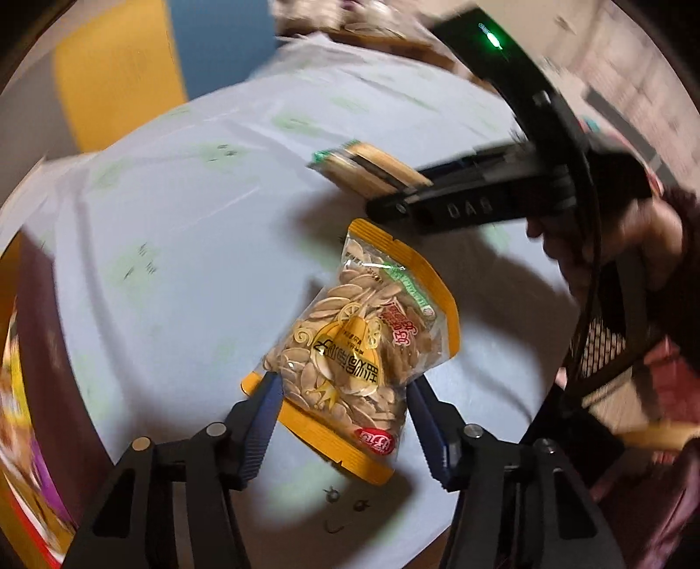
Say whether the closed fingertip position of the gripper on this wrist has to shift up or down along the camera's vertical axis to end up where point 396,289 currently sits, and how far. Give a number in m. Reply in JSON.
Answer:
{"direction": "up", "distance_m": 0.042}

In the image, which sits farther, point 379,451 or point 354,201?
point 354,201

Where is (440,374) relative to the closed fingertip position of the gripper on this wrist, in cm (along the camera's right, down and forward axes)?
(5.3, 0.3, 0.6)

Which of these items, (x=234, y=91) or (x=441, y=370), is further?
(x=234, y=91)

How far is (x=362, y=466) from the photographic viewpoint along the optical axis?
0.344ft

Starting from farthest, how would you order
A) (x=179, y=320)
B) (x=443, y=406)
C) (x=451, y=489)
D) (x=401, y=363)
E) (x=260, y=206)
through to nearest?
(x=260, y=206) → (x=179, y=320) → (x=401, y=363) → (x=443, y=406) → (x=451, y=489)

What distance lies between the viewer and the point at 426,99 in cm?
31.8

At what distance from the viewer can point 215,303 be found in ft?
0.464

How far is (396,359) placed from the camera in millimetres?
108

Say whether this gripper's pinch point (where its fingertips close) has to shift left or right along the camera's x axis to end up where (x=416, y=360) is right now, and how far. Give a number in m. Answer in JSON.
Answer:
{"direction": "right", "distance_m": 0.030}

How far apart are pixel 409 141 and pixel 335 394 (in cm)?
26.2

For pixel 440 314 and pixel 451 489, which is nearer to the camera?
pixel 451 489

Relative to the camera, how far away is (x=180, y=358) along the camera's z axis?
125 mm

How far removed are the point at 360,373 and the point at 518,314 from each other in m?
0.127

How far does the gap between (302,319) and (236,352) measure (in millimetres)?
41

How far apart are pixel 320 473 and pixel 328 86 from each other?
45.1cm

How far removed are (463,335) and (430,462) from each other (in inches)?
3.59

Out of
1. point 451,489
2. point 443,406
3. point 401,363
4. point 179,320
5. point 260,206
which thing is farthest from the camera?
point 260,206

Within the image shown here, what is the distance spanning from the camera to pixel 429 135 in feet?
0.839

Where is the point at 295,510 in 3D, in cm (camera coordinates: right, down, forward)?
(-2.3, 9.7, 9.9)

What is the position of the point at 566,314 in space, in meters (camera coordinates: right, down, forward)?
(0.183, 0.008, 0.165)

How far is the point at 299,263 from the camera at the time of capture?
15.9 cm

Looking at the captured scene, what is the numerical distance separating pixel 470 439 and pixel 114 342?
19.0 cm

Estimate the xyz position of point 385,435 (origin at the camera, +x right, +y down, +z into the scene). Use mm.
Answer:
(17, 55, 104)

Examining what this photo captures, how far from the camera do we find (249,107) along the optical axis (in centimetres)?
25.5

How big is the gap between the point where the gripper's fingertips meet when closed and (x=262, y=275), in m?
0.075

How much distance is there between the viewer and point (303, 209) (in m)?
0.180
